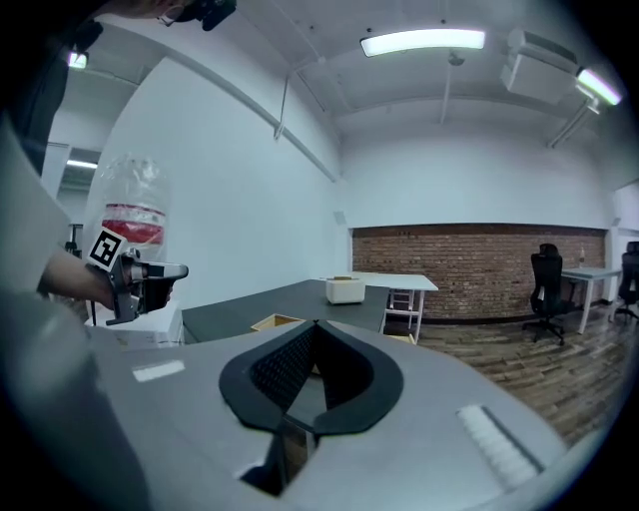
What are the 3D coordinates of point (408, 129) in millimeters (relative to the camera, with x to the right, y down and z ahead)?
(1349, -1861, 1704)

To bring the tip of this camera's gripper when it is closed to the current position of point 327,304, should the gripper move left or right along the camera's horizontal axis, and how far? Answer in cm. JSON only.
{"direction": "right", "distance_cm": 5.3}

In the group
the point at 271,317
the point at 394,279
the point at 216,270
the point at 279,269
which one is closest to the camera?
the point at 271,317

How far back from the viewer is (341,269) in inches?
83.79

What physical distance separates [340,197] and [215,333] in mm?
2255

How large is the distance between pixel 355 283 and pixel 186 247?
866mm

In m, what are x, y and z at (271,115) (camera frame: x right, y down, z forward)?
(-0.388, -1.101, 0.933)

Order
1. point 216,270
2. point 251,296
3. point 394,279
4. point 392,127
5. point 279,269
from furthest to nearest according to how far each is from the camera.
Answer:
point 392,127 → point 394,279 → point 279,269 → point 251,296 → point 216,270

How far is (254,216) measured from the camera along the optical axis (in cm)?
93.8

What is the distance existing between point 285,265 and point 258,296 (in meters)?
0.39

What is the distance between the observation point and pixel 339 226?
219.3 centimetres

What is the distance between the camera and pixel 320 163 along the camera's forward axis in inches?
65.58

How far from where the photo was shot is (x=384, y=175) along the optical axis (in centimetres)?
192.8

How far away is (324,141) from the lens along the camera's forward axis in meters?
1.75

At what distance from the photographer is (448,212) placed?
5.070ft

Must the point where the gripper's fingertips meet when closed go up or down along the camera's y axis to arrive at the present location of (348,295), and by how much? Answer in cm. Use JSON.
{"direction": "down", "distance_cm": 17.8}

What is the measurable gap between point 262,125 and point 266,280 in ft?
3.96

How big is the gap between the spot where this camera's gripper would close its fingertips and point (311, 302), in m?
0.75

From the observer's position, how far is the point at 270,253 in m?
1.06

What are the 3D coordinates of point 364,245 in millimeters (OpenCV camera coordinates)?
(680, -109, 2203)

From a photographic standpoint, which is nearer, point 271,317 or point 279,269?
point 271,317

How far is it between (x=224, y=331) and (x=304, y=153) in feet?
5.55

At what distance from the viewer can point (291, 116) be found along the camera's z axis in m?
1.14

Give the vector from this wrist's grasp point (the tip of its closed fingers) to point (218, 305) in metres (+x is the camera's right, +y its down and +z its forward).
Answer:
(-0.505, 0.218, 0.551)

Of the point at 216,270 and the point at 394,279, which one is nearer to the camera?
the point at 216,270

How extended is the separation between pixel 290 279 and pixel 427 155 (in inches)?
94.30

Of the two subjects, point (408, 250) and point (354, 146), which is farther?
point (354, 146)
